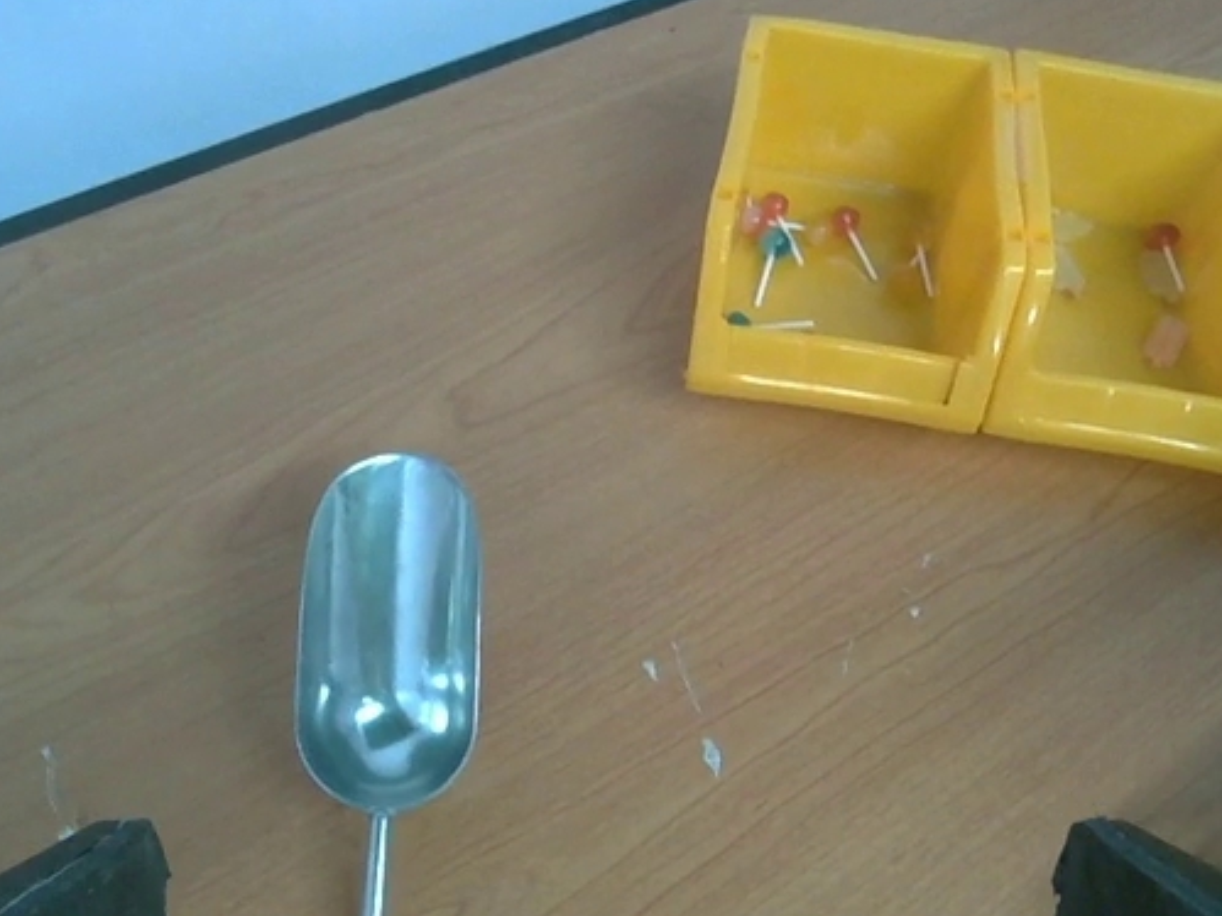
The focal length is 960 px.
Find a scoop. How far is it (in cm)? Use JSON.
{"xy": [393, 574], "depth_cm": 31.5}
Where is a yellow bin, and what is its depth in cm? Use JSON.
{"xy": [882, 126], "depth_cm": 45.8}
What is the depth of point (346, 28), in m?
0.507
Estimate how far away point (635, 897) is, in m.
0.315
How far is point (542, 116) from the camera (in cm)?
51.2
